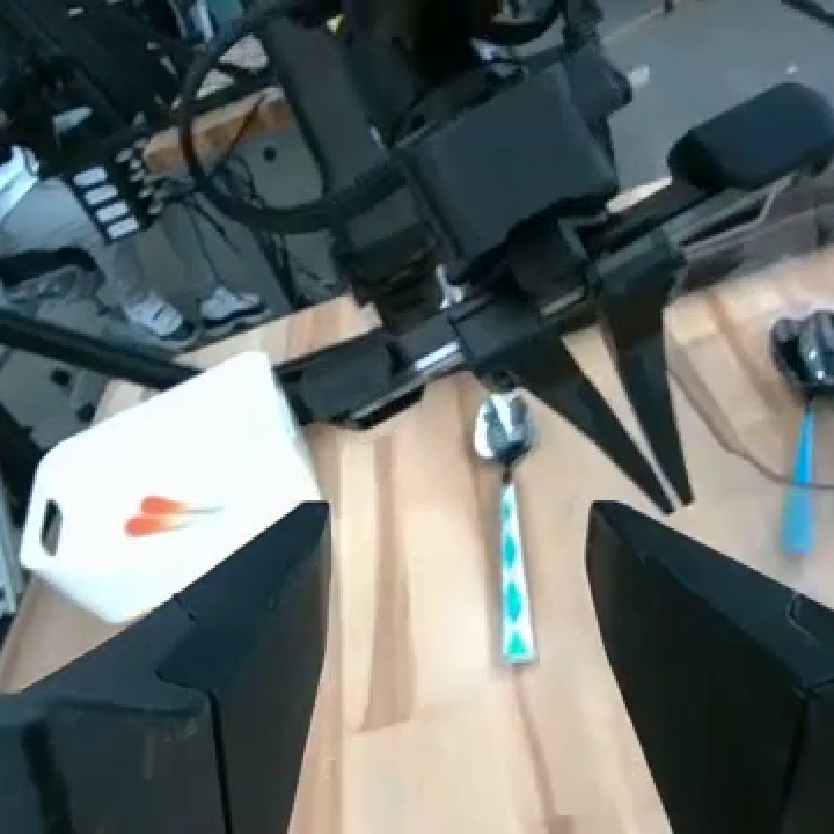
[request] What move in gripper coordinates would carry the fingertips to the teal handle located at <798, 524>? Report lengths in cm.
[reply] right 19.8 cm / down 14.2 cm / forward 25.7 cm
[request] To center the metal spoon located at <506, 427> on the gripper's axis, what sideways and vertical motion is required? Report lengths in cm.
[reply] right 5.7 cm / down 13.5 cm
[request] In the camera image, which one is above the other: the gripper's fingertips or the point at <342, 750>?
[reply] the gripper's fingertips
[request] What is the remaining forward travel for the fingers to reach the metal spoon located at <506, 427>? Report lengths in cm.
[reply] ~38.0 cm
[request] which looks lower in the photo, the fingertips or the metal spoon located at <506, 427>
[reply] the fingertips
